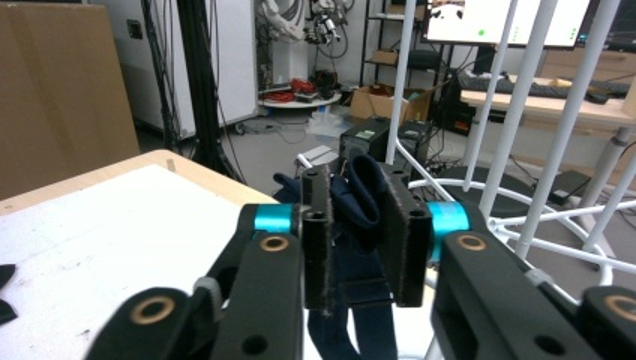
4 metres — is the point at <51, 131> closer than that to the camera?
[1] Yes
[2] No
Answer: [1] Yes
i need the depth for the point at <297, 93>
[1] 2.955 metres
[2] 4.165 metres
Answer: [1] 2.955 metres
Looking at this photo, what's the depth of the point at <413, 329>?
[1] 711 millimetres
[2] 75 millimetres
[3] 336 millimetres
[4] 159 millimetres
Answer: [3] 336 millimetres
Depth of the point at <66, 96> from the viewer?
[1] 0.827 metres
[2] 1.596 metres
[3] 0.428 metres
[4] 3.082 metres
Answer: [2] 1.596 metres
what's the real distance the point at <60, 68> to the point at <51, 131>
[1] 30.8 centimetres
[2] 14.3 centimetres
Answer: [1] 30.8 centimetres
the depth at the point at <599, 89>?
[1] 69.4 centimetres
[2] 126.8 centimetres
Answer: [2] 126.8 centimetres
